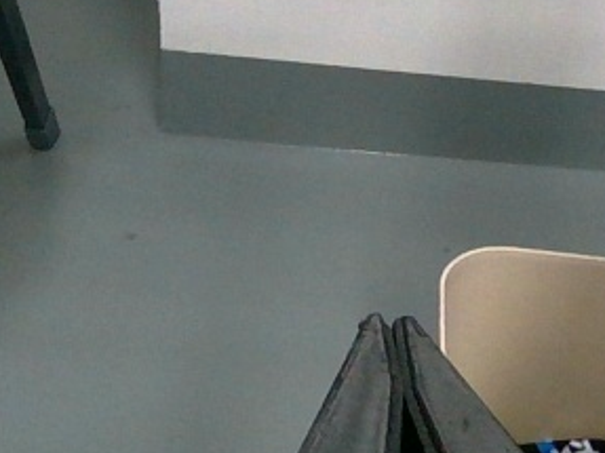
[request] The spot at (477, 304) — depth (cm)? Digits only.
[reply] 58
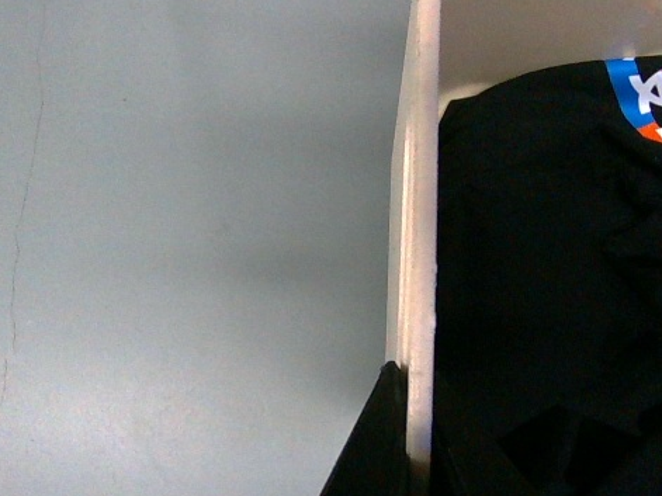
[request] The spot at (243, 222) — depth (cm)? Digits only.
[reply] 36
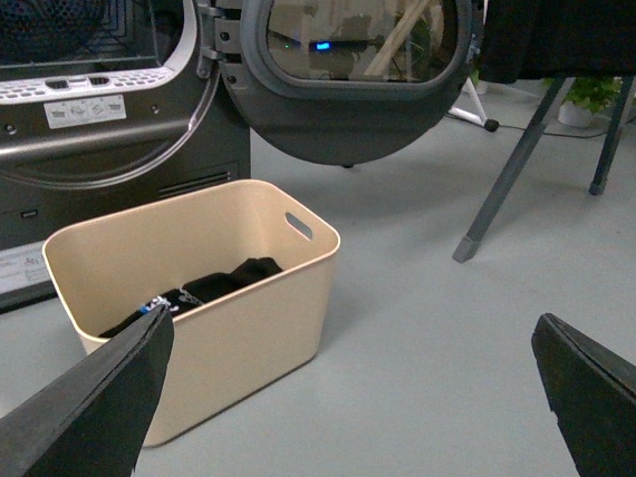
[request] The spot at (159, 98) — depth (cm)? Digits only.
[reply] 81
